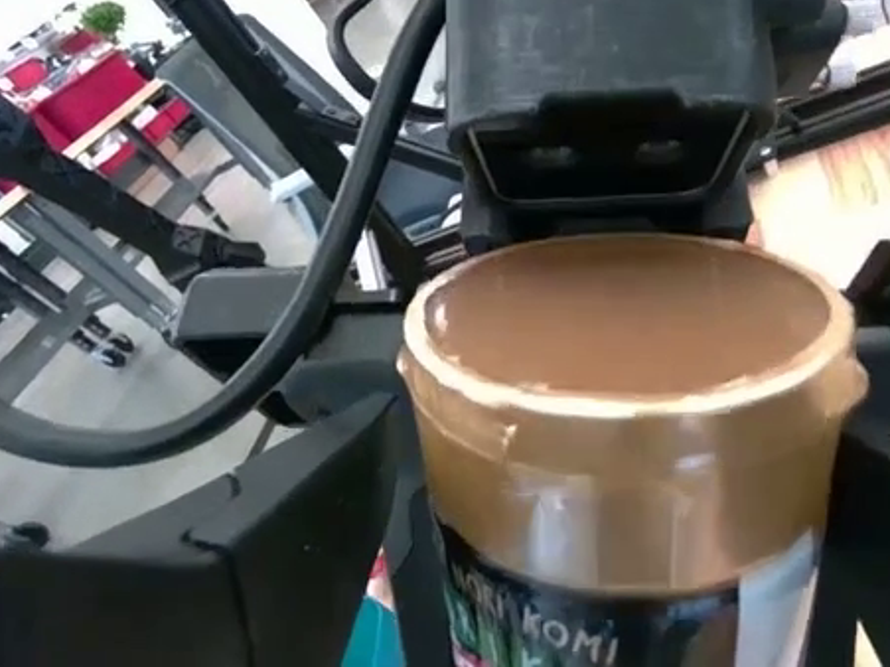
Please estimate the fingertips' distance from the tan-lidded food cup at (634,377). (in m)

0.039 m

